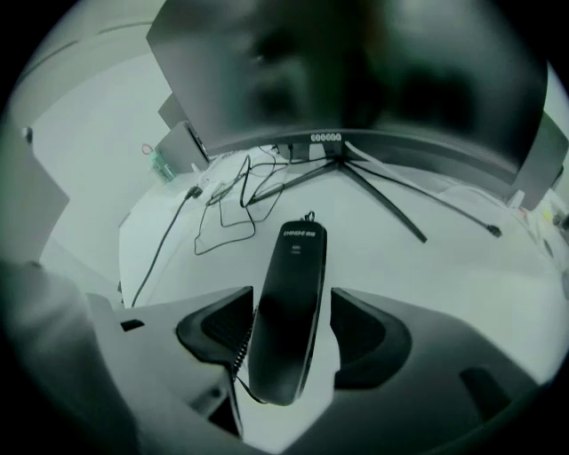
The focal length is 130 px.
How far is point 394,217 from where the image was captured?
0.19m

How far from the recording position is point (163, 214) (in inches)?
17.31

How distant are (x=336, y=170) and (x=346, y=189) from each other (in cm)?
7.0

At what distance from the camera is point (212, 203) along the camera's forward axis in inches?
13.39

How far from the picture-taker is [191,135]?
1.437ft

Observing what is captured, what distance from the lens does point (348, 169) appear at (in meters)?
0.24

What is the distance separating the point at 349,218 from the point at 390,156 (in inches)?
7.72

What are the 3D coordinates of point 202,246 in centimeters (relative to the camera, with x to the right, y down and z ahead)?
(-17.8, 4.7, 25.0)

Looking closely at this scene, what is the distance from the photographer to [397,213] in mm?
180

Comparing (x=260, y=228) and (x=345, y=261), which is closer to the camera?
(x=345, y=261)

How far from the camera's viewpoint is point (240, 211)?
0.29m

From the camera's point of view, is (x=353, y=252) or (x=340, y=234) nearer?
(x=353, y=252)

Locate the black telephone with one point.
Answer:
[298,259]

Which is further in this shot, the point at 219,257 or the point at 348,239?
the point at 219,257

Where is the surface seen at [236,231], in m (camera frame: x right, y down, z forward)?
(-0.099, 0.014, 0.252)

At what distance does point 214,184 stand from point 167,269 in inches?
10.36

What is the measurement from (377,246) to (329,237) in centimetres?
7.1

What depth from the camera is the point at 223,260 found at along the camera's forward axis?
215 mm
